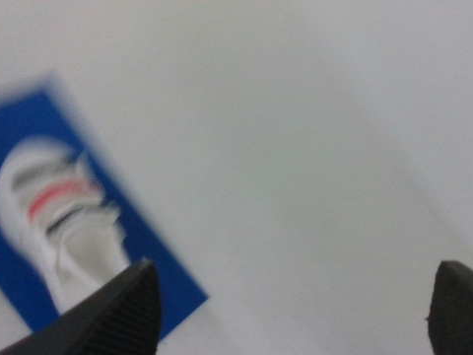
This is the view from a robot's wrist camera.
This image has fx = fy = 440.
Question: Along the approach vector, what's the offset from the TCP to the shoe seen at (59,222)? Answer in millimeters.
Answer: 165mm

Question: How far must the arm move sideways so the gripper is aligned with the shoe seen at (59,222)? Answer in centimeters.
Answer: Left 14.6cm

